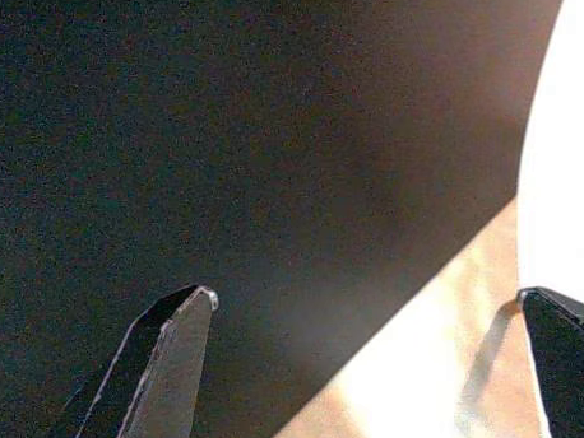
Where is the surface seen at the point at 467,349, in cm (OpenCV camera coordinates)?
(26.3, 19.7, 75.7)

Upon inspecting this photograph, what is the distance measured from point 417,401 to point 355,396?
0.305 ft

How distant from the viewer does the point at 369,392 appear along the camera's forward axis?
2.509ft

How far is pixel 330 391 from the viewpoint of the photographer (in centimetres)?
77.5

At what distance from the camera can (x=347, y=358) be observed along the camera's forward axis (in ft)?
2.229

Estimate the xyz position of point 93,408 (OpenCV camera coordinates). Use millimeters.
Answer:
(-28, 27, 75)

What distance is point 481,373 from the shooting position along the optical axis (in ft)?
2.426

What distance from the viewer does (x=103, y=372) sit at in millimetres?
81

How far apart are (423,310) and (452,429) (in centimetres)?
18.0

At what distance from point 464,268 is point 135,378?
79.0cm

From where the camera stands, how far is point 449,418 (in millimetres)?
718

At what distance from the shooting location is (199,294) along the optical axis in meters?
0.109

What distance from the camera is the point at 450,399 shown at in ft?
2.397

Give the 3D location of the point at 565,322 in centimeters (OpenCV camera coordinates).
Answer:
(5.0, 1.9, 9.1)

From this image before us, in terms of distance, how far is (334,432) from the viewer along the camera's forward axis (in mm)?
748
